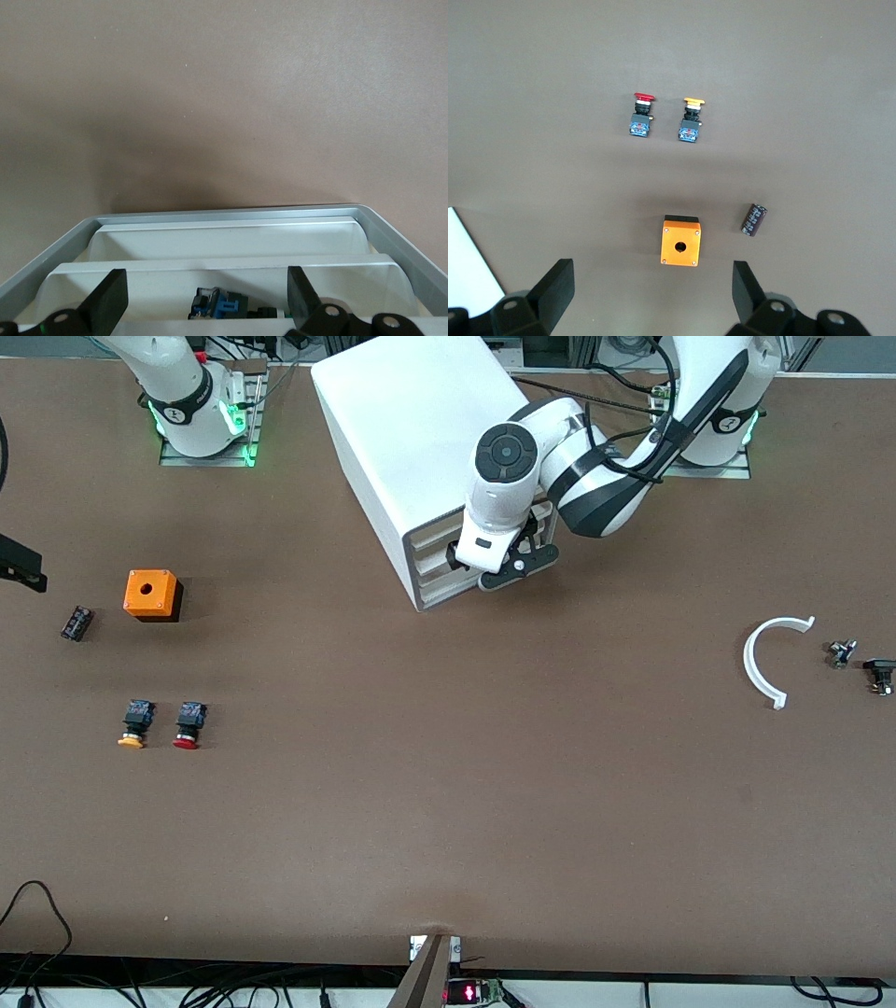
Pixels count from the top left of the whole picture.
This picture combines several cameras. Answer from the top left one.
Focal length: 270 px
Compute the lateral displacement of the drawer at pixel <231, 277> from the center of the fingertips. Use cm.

1.4 right

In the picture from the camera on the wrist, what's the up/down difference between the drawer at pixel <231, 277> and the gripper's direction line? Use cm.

1.7 down

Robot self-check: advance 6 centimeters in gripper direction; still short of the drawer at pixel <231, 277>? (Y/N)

N

